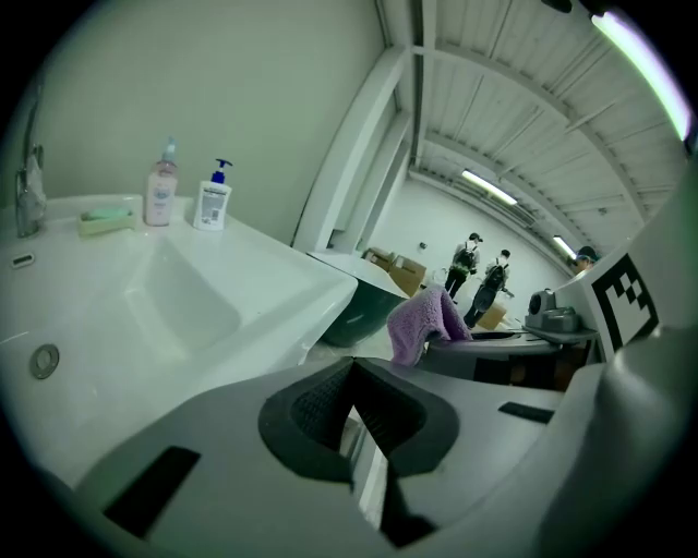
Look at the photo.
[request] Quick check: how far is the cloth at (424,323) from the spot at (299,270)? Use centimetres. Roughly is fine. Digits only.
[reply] 26
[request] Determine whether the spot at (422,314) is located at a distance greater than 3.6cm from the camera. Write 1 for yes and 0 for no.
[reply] 1
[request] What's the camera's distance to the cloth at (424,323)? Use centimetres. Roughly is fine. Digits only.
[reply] 9
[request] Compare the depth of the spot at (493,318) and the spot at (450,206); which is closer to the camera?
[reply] spot at (493,318)
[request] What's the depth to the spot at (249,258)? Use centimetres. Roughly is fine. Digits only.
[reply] 27
